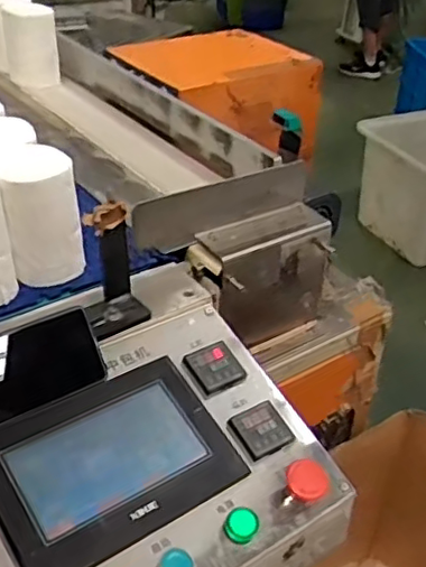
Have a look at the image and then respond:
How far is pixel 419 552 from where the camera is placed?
1289mm

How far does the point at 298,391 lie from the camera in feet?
3.21

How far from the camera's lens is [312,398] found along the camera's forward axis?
1.00 meters

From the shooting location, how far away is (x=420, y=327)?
103.91 inches

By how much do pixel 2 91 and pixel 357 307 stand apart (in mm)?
811

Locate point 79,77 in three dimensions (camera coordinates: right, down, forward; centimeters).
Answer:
(-25.2, -38.8, 130.0)

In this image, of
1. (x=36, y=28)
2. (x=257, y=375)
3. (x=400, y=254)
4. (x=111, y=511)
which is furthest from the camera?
(x=400, y=254)

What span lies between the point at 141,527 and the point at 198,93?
2.513ft

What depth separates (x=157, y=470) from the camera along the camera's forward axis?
23.43 inches

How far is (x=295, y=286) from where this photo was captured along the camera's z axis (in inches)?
34.63

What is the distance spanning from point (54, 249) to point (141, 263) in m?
0.11

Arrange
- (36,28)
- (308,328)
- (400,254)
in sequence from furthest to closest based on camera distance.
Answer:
1. (400,254)
2. (36,28)
3. (308,328)

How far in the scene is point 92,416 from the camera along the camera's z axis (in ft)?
2.03

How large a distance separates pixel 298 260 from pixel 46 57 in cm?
69.1

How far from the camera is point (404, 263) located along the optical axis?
2.62m

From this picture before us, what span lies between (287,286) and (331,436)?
0.35m

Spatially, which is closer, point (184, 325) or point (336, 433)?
point (184, 325)

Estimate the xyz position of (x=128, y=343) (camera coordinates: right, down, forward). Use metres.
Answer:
(-0.086, 0.062, 0.688)

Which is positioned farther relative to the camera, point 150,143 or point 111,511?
point 150,143

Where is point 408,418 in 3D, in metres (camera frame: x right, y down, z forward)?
(0.359, 0.248, 1.196)

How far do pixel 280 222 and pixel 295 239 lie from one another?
28 millimetres

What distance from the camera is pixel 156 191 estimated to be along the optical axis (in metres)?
0.94
